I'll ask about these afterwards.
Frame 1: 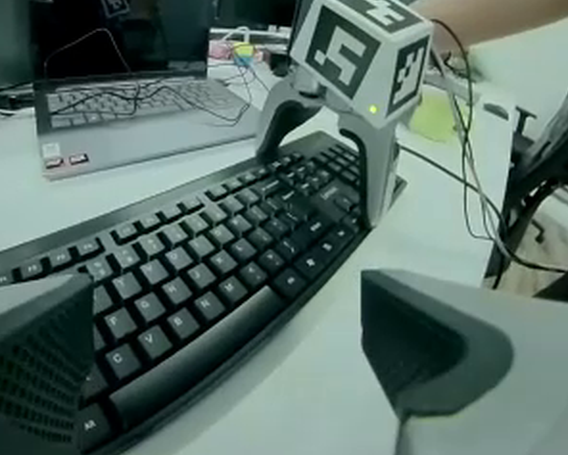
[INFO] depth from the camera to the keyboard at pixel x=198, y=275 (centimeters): 18
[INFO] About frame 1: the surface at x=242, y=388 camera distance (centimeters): 17
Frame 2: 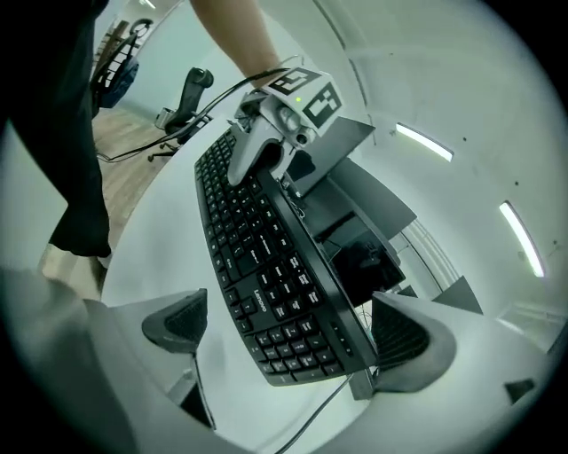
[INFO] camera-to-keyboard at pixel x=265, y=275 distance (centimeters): 15
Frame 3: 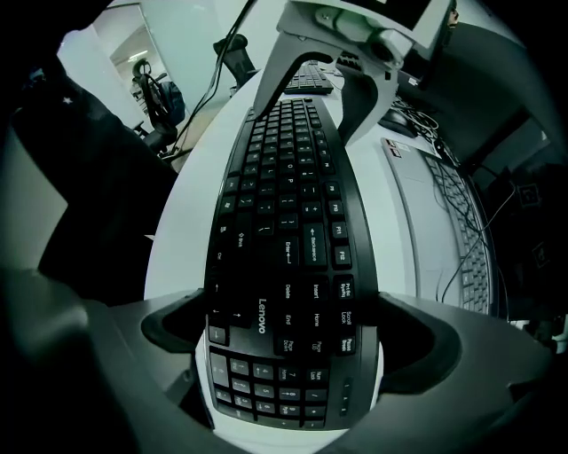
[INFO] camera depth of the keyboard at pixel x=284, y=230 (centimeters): 12
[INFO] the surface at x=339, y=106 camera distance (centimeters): 24
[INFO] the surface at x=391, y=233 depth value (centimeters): 13
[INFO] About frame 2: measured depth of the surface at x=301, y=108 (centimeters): 13
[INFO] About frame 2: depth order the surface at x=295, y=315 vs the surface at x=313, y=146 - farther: surface at x=313, y=146
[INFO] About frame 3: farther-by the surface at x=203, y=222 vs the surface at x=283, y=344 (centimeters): 6
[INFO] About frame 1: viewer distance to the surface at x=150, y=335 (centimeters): 15
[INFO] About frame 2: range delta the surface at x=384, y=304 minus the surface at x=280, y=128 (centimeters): -10
